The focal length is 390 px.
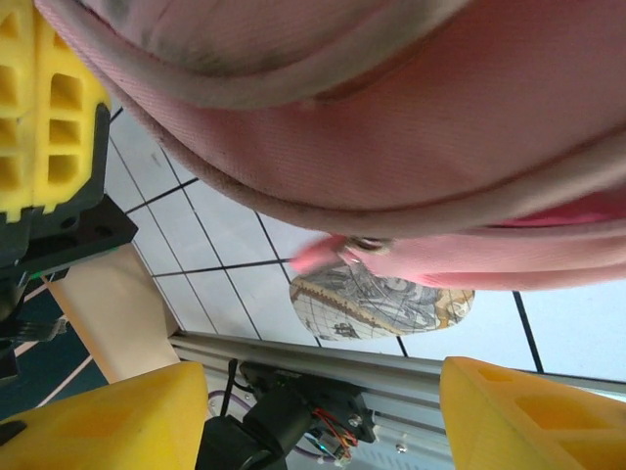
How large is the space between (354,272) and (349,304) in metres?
0.03

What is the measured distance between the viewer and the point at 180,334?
0.65 metres

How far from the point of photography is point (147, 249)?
0.55 meters

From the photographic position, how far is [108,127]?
0.432 ft

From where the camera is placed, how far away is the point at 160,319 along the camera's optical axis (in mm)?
664

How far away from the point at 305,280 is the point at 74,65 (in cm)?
22.3

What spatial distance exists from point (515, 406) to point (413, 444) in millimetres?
347

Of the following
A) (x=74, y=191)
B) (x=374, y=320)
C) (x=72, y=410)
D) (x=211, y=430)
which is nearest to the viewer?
(x=72, y=410)

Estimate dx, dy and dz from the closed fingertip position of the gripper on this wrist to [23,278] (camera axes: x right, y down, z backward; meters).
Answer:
(-0.104, -0.020, -0.042)

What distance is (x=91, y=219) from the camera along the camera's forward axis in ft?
0.52

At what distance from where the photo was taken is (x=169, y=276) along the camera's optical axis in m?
0.54

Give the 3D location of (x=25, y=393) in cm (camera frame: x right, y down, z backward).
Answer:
(-39.2, 21.0, -52.3)

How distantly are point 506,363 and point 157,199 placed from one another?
1.295 ft

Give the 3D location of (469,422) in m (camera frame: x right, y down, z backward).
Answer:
(0.031, 0.036, -0.076)

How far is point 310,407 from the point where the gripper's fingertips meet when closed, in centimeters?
36.3

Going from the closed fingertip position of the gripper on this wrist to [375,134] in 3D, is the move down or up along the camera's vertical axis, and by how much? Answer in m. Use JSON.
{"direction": "up", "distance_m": 0.056}

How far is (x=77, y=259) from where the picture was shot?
0.15m

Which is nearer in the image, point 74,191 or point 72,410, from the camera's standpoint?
point 72,410

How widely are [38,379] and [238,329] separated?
306mm

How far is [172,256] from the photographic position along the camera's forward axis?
506mm

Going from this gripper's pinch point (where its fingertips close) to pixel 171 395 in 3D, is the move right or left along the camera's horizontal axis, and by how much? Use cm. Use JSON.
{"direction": "left", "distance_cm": 3.0}

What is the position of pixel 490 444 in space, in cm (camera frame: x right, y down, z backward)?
(3.1, 3.6, -6.7)

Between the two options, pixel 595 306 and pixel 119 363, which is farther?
pixel 119 363

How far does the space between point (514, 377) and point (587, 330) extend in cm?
17.9

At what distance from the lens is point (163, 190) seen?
438 millimetres

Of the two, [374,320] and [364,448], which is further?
[364,448]

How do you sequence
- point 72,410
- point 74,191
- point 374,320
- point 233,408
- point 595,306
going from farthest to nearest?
1. point 233,408
2. point 374,320
3. point 595,306
4. point 74,191
5. point 72,410
